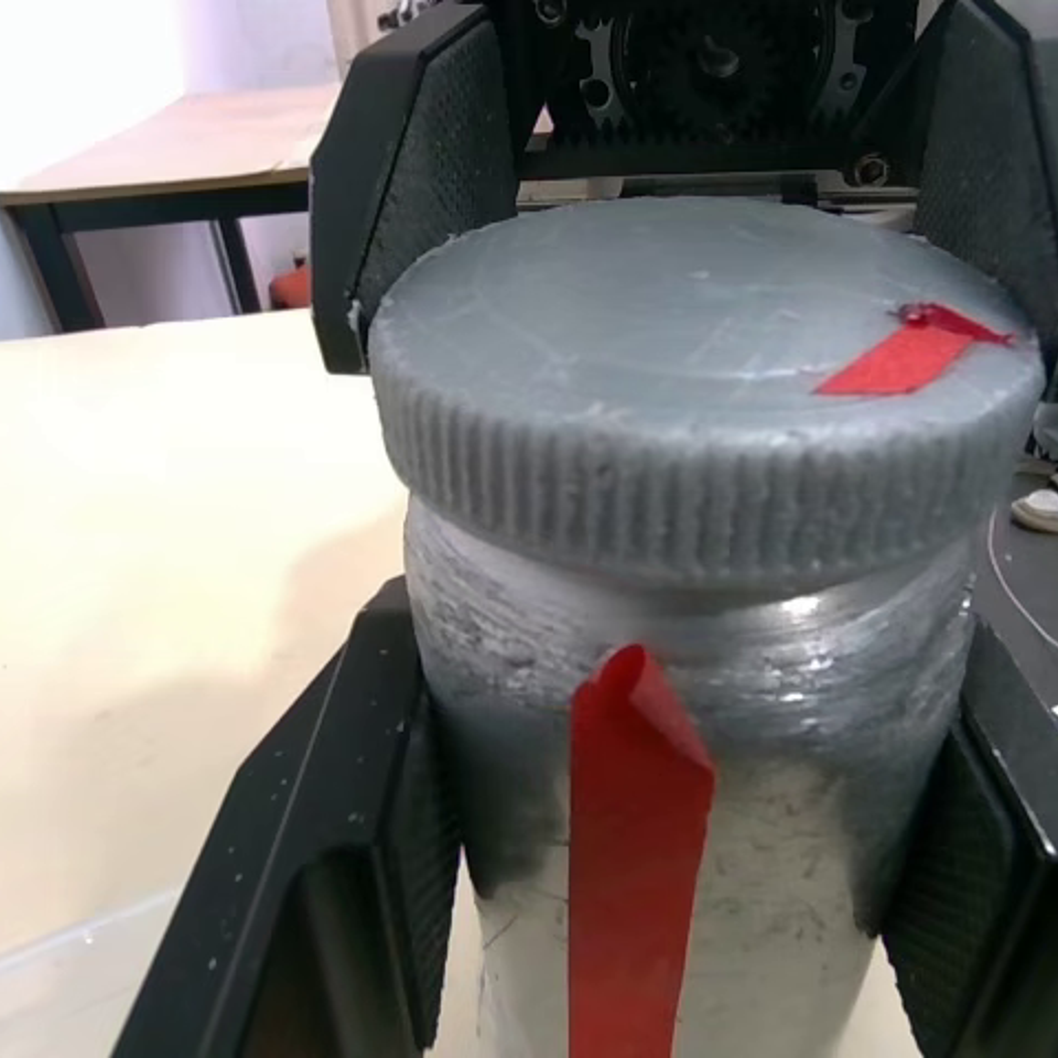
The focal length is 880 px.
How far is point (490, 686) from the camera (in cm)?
6.3
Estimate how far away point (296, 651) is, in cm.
31.3
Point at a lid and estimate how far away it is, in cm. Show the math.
Location: (699, 320)
Endpoints: (378, 392), (1037, 392)
Size in the image = 1037 - 378 = 659 px
True size: about 4.4 cm
Distance from the camera = focal length * true size / size in the image = 880 * 4.4 / 659 = 5.9 cm
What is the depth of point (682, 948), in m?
0.068
